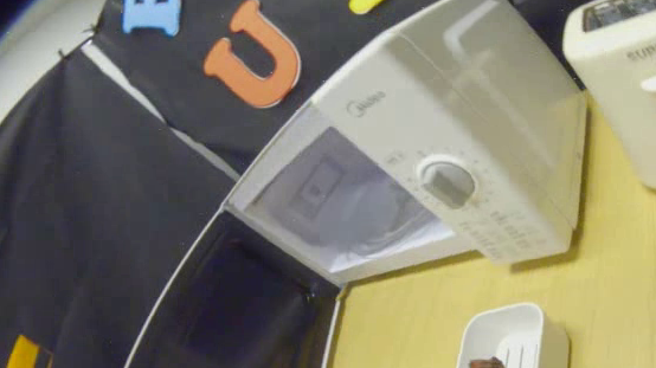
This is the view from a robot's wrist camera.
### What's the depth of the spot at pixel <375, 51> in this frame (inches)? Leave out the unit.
9.3

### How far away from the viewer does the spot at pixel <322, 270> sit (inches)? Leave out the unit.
23.7

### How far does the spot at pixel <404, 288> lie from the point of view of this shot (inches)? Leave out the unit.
18.4

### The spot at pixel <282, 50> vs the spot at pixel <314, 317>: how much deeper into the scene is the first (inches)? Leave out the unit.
12.2

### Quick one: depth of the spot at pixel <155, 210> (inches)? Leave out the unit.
49.0

